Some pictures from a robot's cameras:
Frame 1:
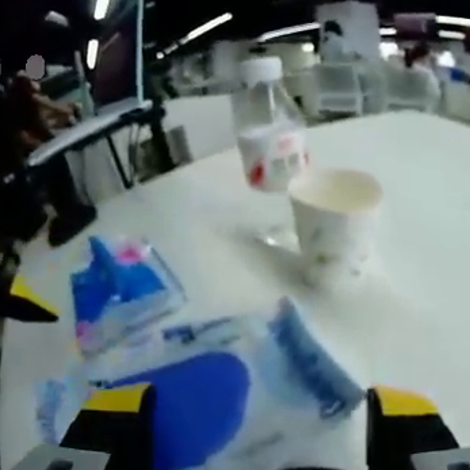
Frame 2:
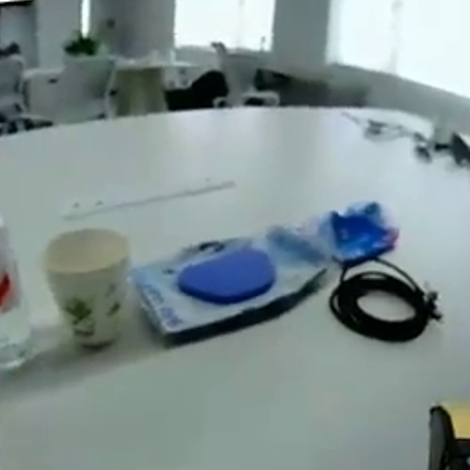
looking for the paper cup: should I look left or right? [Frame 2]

Left

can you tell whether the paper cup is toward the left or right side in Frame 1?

Right

